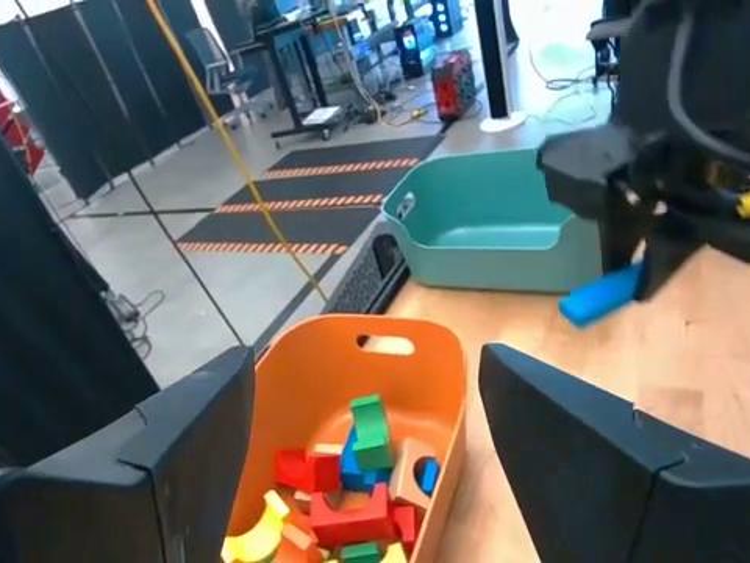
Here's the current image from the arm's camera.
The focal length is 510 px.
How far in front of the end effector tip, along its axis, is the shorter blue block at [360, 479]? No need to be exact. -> 26 cm.
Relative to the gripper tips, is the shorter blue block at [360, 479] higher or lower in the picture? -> Lower.
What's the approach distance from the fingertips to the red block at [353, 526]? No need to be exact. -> 20 cm.
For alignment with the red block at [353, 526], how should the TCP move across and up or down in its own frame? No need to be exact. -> 1 cm right / 24 cm down.
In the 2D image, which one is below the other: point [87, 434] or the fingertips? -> Point [87, 434].
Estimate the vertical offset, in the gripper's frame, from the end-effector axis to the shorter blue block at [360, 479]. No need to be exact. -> 26 cm down.
